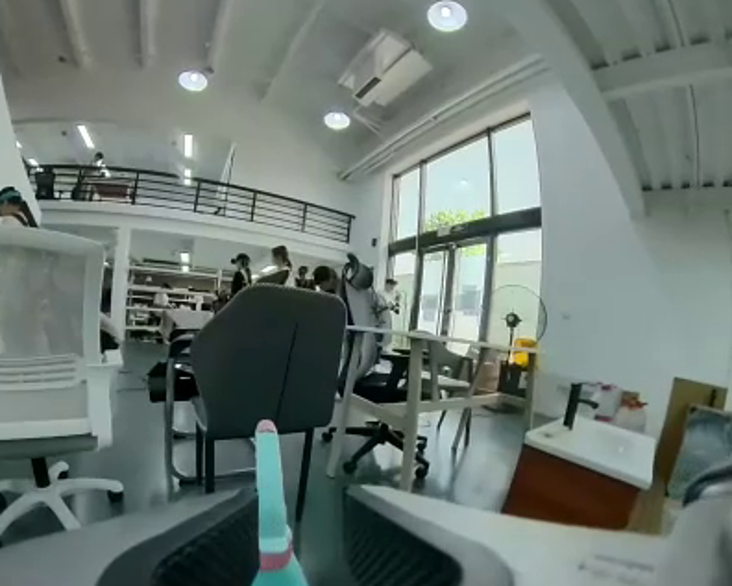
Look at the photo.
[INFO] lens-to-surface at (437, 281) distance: 4.8 metres.
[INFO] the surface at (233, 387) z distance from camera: 0.6 metres.
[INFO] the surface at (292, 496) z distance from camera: 0.9 metres.
